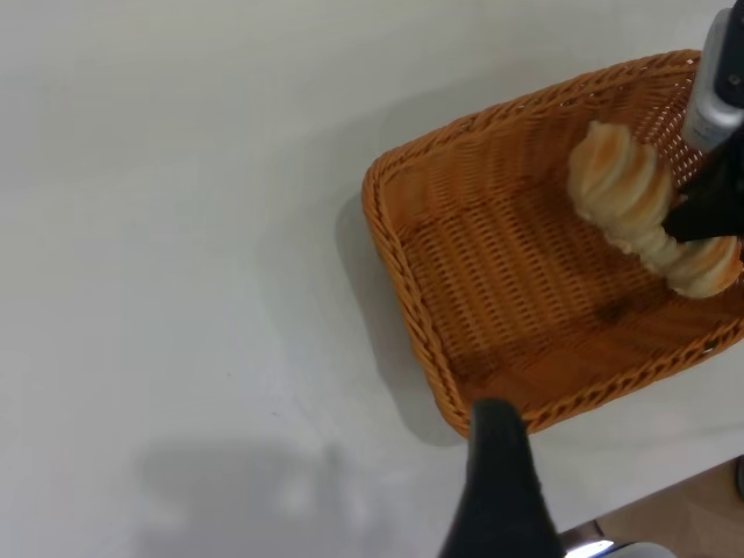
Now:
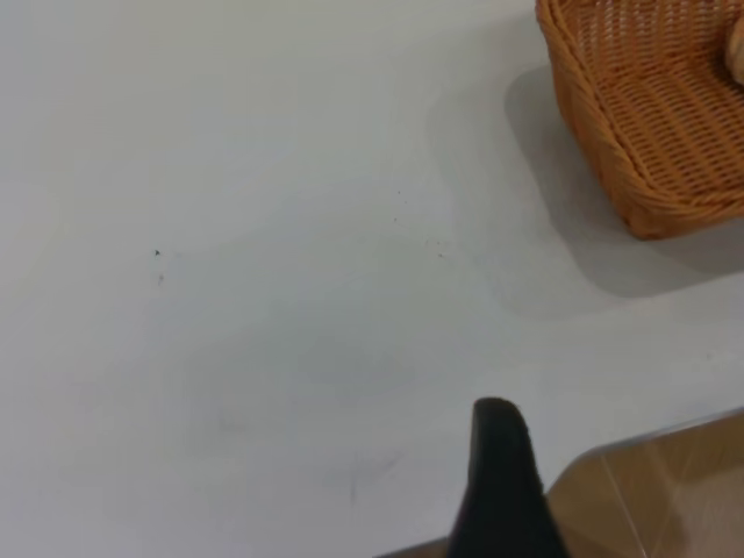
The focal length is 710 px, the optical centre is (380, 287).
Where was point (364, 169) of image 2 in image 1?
[193, 314]
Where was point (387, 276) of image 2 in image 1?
[221, 439]
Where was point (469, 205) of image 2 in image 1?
[300, 353]
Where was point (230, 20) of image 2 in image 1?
[28, 119]
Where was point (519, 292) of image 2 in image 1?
[347, 448]
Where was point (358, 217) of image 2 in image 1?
[189, 374]
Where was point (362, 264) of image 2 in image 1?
[195, 427]
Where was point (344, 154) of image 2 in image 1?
[171, 297]
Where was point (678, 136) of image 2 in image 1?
[494, 279]
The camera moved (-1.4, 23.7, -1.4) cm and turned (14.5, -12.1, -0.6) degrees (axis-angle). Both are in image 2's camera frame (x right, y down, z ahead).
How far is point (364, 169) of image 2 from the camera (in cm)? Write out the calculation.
Match in image 1: (193, 314)
Lens distortion: small
With the camera's turn undone = (193, 314) rotated by (-14.5, 12.1, 0.6) degrees = (342, 495)
Disparity in y = 495 - 169 = 326 px
Pixels from centre = 495 - 287 = 208 px
Depth = (focal length * move down - pixels from centre * move ahead) / disparity = (710 * 23.7 - 208 * (-1.4)) / 326 = (16827 - (-291.2)) / 326 = 17118.2 / 326 = 52.5 cm
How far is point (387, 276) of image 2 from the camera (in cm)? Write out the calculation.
Match in image 1: (221, 439)
Lens distortion: small
With the camera's turn undone = (221, 439) rotated by (-14.5, 12.1, 0.6) degrees = (364, 635)
Disparity in y = 635 - 276 = 359 px
Pixels from centre = 635 - 287 = 348 px
Depth = (focal length * move down - pixels from centre * move ahead) / disparity = (710 * 23.7 - 348 * (-1.4)) / 359 = (16827 - (-487.2)) / 359 = 17314.2 / 359 = 48.2 cm
